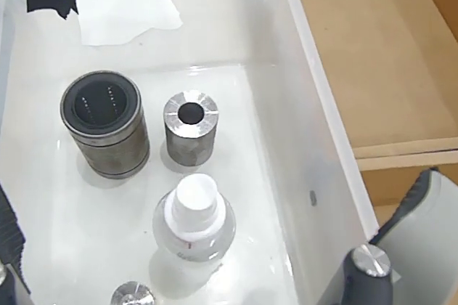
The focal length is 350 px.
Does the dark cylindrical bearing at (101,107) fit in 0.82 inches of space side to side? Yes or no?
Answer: no
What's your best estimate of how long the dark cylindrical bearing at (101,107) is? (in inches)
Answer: 3.0 inches
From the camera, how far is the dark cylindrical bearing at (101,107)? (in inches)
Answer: 9.9 inches
